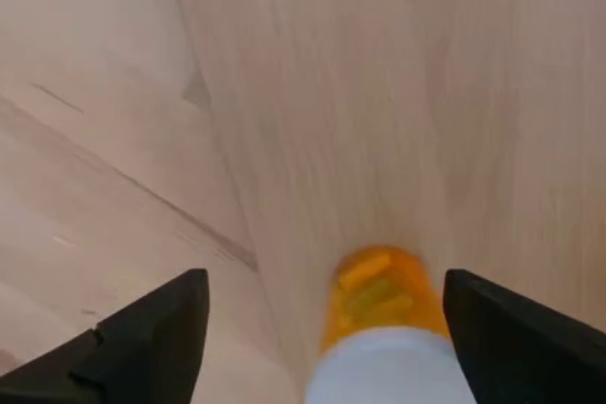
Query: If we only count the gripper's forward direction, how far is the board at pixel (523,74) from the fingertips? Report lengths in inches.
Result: 2
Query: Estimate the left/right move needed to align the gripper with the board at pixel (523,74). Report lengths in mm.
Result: 62 to the right
